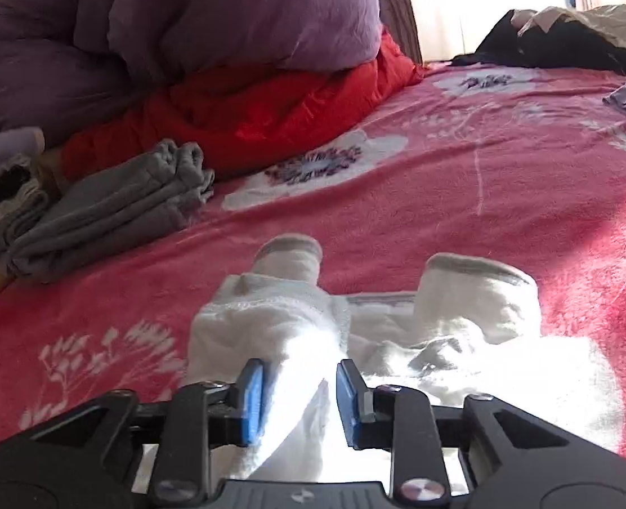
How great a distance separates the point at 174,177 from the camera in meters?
0.442

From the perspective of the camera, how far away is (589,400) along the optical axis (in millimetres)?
171

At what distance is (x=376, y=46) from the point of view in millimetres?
669

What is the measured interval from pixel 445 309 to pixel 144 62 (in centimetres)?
57.4

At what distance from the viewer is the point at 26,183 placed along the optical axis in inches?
17.89

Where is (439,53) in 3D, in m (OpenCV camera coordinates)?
(1.004, -1.579, 2.925)

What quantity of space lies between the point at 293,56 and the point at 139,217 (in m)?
0.300

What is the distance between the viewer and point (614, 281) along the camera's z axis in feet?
0.720

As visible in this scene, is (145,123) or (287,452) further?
(145,123)

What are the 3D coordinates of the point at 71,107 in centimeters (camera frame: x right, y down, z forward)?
(-39.4, -24.6, 57.9)

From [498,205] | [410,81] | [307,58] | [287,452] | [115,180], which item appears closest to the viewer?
[287,452]

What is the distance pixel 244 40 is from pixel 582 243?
457mm

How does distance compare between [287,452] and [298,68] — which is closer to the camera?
[287,452]

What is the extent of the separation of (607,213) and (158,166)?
43.3 centimetres

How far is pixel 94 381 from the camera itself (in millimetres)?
273

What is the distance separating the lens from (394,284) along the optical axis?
28.0 centimetres

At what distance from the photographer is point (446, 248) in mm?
298
